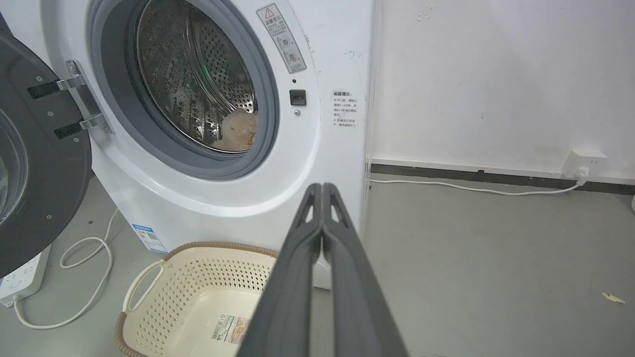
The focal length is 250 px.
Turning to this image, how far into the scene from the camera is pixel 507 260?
2.089 feet

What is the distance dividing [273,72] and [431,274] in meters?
0.613

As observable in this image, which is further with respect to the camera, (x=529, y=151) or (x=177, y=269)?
(x=529, y=151)

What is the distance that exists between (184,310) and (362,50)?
66.2 cm

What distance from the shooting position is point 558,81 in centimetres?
66.9

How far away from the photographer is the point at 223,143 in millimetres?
645

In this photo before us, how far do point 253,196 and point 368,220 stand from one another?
43.9 centimetres

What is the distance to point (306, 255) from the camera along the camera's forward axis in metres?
0.074

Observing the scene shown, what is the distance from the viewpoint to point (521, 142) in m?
0.784

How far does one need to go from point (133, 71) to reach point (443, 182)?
97.1cm

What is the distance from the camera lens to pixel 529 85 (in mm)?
695

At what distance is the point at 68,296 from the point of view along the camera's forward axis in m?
0.635

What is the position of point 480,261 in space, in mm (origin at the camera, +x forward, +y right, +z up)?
(643, 445, -232)

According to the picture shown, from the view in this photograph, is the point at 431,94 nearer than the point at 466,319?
No

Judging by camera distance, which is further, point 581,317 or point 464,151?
point 464,151

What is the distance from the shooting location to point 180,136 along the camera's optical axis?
1.766 ft

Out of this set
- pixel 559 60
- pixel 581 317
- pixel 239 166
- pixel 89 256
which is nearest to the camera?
pixel 239 166

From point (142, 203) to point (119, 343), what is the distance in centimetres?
29.4

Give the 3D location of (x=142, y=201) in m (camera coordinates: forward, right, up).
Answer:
(0.563, -0.409, -0.061)

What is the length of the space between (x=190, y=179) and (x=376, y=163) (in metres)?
0.671

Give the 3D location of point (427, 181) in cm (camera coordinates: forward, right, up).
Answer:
(92.1, 42.6, -2.0)

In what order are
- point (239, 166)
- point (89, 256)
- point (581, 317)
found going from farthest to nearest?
point (89, 256)
point (581, 317)
point (239, 166)

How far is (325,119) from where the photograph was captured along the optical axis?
32.7 centimetres
